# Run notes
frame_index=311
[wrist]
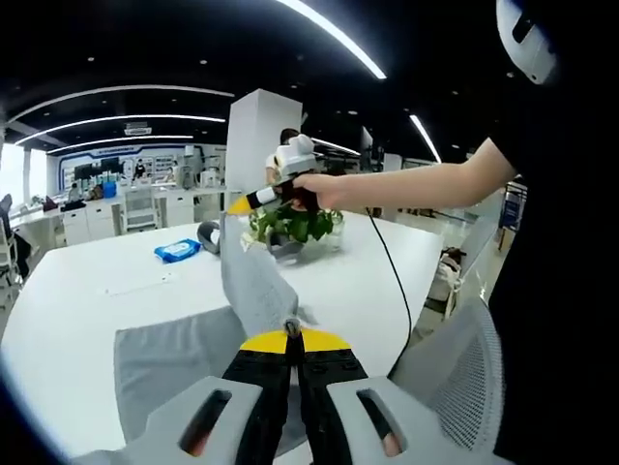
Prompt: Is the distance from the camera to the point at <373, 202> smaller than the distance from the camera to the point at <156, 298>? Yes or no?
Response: yes

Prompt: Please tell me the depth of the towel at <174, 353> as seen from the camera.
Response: 27.5 cm

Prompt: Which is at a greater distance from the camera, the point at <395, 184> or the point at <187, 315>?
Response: the point at <187, 315>

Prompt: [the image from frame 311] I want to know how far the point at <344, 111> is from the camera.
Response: 371.1 cm

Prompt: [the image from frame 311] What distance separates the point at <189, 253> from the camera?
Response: 68.4 cm

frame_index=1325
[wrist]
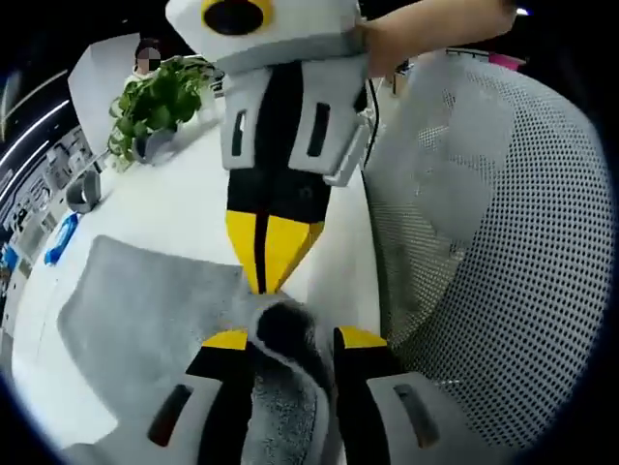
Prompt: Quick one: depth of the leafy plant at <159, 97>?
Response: 36.1 cm

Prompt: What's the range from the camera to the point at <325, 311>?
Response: 14.2 cm

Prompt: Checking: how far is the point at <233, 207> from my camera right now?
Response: 10.2 cm

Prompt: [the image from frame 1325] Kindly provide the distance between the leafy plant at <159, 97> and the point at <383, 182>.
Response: 59.8 cm

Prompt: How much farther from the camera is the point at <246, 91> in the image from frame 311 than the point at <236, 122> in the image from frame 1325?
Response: 304.2 cm

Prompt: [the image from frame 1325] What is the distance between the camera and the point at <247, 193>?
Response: 9.8 cm

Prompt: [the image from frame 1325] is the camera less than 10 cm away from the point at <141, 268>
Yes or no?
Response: no

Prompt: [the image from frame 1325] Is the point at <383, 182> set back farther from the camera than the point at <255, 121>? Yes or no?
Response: yes

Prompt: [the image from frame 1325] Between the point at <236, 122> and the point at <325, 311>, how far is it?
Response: 13.6 cm

